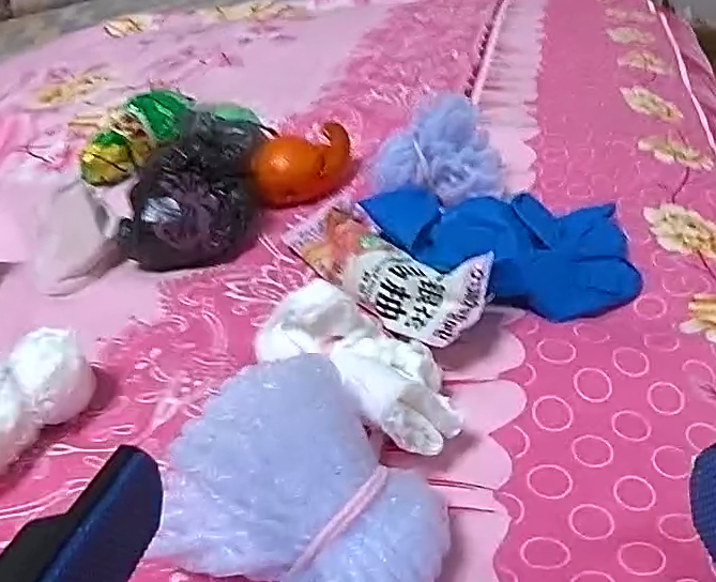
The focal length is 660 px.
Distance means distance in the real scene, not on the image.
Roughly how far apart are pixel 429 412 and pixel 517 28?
50.9cm

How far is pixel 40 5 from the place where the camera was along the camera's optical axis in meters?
1.44

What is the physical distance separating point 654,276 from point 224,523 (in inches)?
8.84

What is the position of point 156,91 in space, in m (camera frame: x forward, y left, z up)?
(0.460, 0.153, 0.146)

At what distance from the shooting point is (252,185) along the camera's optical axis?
0.35 meters

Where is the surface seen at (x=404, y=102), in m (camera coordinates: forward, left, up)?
(0.475, -0.033, 0.140)

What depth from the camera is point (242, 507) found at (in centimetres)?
16.0

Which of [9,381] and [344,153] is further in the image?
[344,153]

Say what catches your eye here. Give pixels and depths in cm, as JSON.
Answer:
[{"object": "blue glove", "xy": [523, 246], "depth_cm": 27.6}, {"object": "orange peel", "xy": [304, 166], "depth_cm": 37.0}, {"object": "printed snack wrapper", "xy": [411, 289], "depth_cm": 25.0}]

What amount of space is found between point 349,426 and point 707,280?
0.21 m

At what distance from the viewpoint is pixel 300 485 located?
0.531 feet

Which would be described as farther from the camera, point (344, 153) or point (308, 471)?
point (344, 153)

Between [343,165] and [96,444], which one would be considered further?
[343,165]

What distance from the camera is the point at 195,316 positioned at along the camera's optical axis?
0.29m

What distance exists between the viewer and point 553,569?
0.17 meters

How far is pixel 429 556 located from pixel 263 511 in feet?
0.15

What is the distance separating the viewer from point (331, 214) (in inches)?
12.12

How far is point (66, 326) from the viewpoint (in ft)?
0.99
